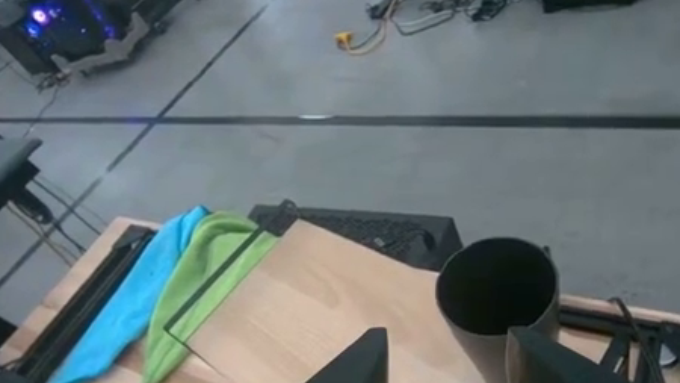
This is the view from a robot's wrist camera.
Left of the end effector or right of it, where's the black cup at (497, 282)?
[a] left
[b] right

b

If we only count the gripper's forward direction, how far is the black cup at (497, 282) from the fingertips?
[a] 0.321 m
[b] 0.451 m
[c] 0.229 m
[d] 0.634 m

c

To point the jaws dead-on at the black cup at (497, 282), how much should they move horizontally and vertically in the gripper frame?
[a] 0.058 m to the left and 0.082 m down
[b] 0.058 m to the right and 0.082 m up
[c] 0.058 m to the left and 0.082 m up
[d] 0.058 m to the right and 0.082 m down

d

